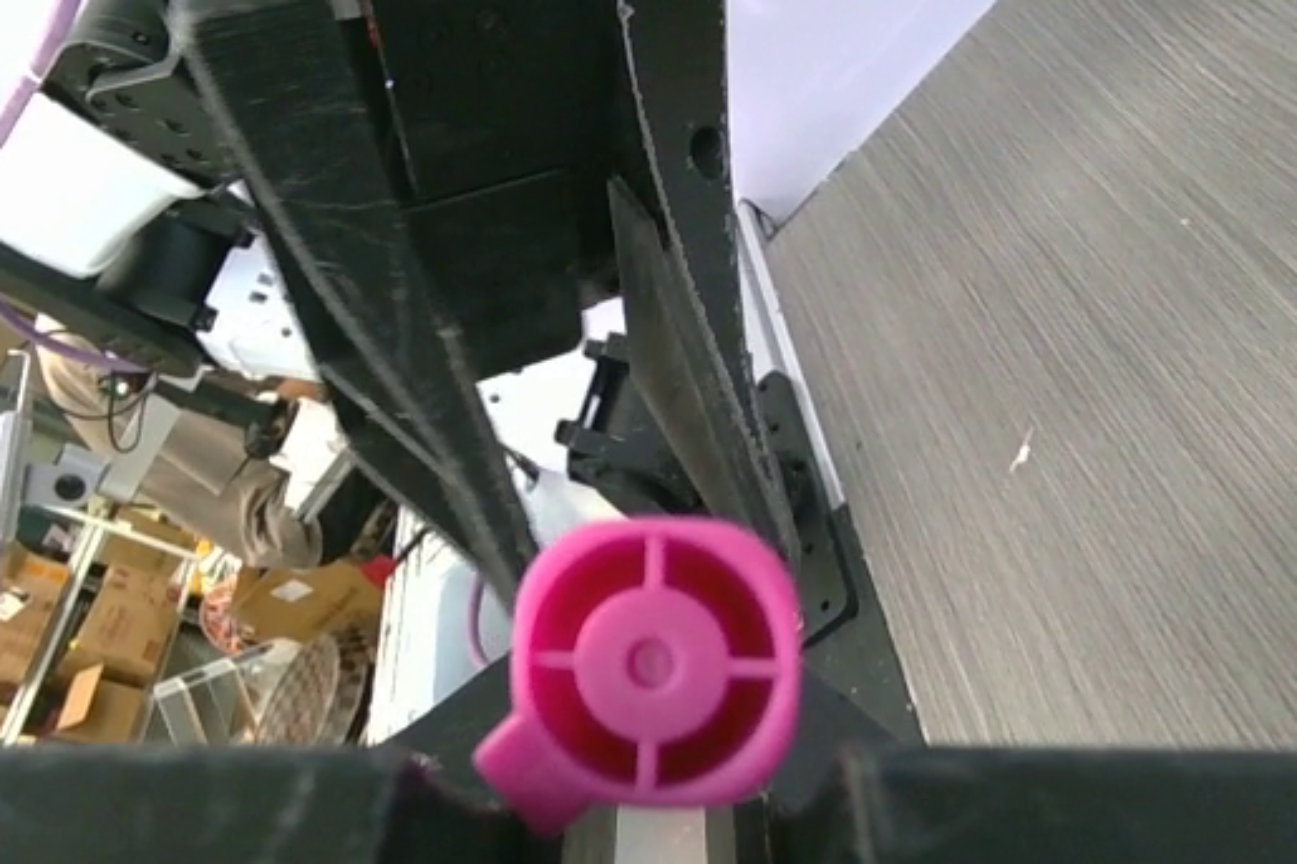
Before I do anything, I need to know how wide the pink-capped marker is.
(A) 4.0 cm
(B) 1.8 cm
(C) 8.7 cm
B

